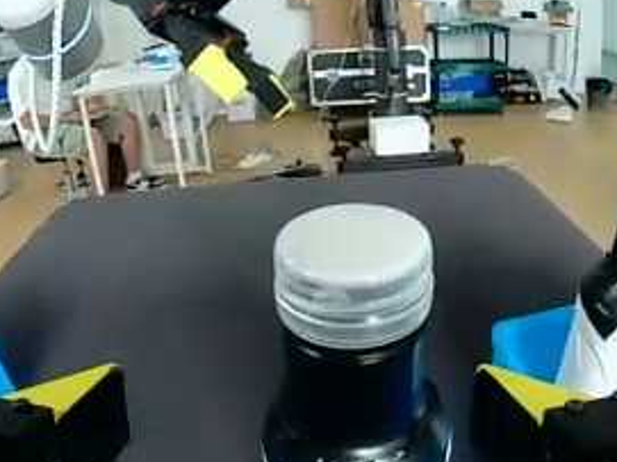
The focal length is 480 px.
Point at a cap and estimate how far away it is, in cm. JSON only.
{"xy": [354, 265], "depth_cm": 10.7}
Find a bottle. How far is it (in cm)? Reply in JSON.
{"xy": [358, 442], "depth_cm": 12.1}
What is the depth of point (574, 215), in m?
2.098
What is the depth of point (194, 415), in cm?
30.6
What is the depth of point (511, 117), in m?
3.614
